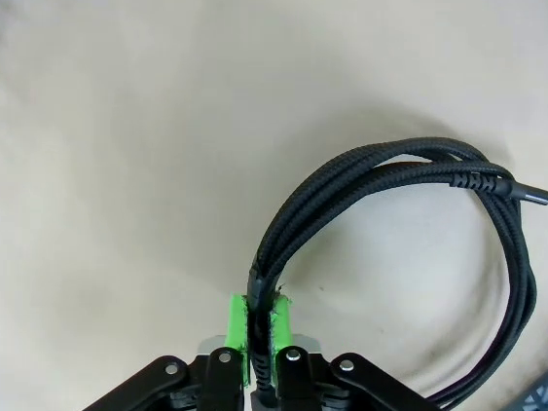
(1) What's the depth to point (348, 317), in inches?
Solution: Looking through the camera, point (348, 317) is about 7.1 inches away.
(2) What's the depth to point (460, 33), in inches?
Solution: Looking through the camera, point (460, 33) is about 5.1 inches away.
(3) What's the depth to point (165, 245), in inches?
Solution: Looking through the camera, point (165, 245) is about 6.7 inches away.
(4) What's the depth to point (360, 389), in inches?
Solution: Looking through the camera, point (360, 389) is about 3.6 inches away.
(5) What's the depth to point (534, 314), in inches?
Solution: Looking through the camera, point (534, 314) is about 7.0 inches away.
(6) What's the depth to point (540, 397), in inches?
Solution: Looking through the camera, point (540, 397) is about 7.3 inches away.
